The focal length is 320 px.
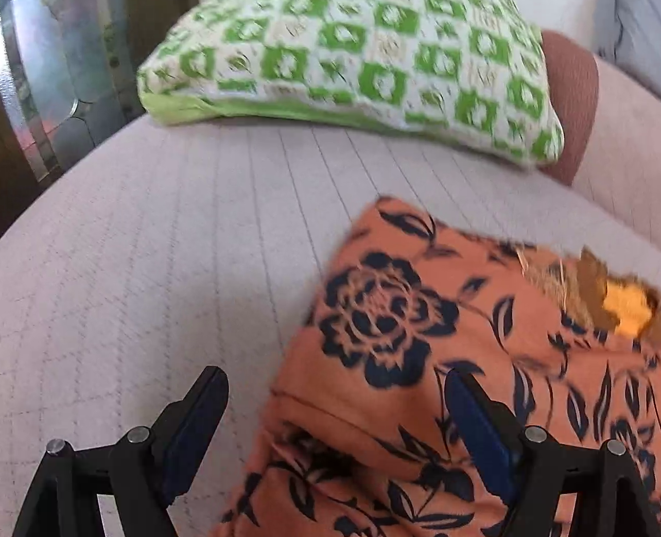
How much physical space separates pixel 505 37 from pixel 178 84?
35.0cm

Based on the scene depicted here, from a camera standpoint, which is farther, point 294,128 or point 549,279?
point 294,128

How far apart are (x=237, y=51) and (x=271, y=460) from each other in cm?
32.9

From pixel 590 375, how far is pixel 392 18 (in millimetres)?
337

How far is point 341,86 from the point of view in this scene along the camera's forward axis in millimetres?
265

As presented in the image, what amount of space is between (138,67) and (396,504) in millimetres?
945

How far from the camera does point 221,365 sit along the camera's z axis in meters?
0.162

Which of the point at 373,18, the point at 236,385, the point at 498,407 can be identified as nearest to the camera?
the point at 498,407

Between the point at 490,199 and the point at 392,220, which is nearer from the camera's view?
the point at 392,220

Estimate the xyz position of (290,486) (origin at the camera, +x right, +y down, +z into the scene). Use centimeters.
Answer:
(-1.8, 9.6, 11.6)

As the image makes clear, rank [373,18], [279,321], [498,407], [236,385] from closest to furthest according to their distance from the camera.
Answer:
1. [498,407]
2. [236,385]
3. [279,321]
4. [373,18]

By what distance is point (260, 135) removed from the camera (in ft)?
1.041

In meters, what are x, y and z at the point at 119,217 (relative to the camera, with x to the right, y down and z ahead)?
(-0.188, -0.048, 0.234)

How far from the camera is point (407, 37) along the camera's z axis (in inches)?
9.27

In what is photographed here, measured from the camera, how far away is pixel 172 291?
19.1 cm

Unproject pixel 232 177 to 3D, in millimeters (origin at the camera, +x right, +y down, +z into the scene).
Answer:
(-89, -83, 269)

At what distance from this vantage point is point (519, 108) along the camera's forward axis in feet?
0.796

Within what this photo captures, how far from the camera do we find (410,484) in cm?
11.5

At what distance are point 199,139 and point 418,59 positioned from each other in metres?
0.246

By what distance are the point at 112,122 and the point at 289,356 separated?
82.0cm

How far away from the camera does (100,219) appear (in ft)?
0.765

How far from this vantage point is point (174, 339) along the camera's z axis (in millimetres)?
169

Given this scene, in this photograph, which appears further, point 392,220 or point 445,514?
point 392,220
